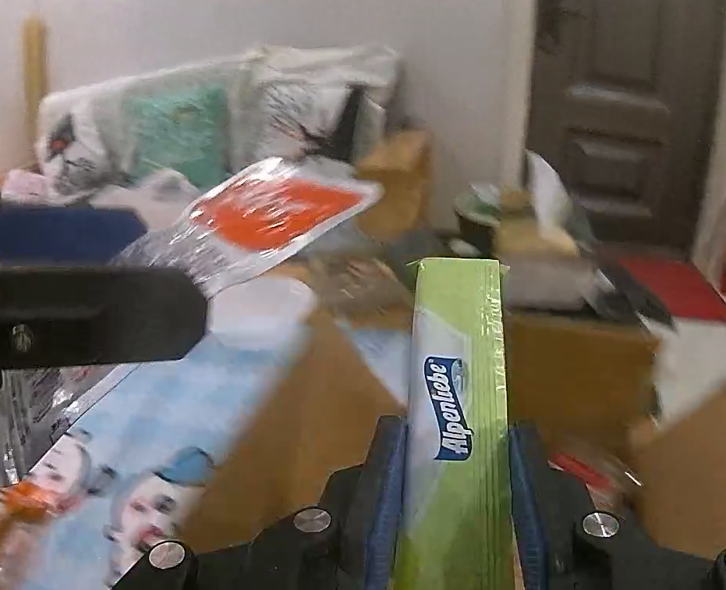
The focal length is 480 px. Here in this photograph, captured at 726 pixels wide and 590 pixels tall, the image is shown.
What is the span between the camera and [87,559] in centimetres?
28.5

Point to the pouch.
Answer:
(263,224)

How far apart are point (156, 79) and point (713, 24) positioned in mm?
2363

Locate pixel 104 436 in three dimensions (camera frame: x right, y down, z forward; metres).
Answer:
(-0.261, 0.133, 0.411)

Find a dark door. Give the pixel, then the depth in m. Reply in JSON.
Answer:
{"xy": [631, 14], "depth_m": 1.520}

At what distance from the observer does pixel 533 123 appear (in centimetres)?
182.8

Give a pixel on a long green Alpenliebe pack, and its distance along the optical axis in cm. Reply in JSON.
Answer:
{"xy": [461, 481], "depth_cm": 10.3}

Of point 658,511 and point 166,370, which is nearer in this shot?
point 658,511

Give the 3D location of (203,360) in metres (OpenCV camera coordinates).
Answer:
(-0.183, 0.072, 0.523)

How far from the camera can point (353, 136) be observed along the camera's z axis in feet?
5.224

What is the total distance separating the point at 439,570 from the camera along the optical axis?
0.091m

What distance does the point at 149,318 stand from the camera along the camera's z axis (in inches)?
2.78

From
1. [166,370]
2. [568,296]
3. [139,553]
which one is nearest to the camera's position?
[139,553]

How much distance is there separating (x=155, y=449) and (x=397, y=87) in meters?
1.539

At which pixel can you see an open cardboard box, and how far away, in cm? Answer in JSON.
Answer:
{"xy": [364, 403], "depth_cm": 23.5}

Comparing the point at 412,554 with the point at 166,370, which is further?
the point at 166,370

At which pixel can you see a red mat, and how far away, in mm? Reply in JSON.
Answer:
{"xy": [678, 278], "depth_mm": 1752}

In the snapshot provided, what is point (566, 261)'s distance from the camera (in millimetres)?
406

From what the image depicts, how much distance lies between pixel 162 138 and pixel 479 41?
1.218 m

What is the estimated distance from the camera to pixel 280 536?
75mm

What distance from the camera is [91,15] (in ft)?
5.660

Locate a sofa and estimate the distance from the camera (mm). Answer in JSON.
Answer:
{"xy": [201, 129], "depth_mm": 1645}

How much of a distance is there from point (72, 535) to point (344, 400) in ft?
0.937
